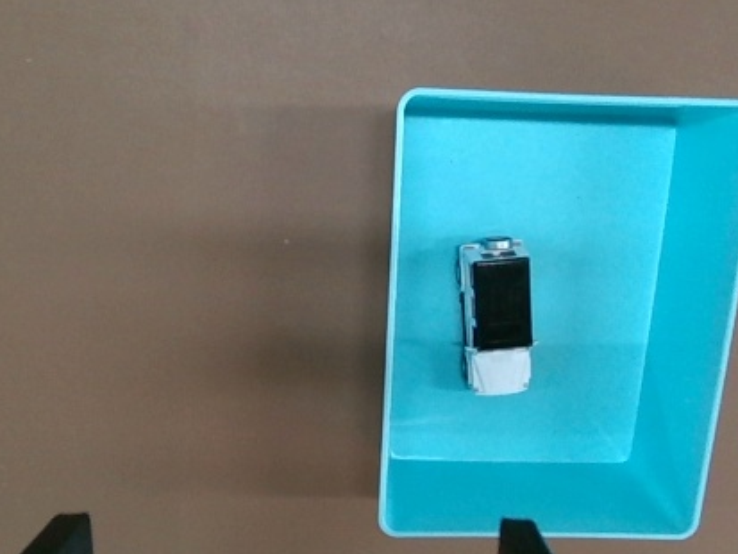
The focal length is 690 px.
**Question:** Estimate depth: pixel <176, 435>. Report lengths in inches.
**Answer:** Close to 23 inches.

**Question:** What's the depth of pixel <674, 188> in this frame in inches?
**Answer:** That's 22 inches.

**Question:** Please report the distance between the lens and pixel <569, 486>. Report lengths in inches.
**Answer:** Maybe 23 inches.

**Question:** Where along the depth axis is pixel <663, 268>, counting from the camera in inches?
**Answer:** About 22 inches.

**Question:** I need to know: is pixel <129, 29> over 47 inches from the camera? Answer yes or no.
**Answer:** No.

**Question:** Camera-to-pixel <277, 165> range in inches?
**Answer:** Close to 21 inches.

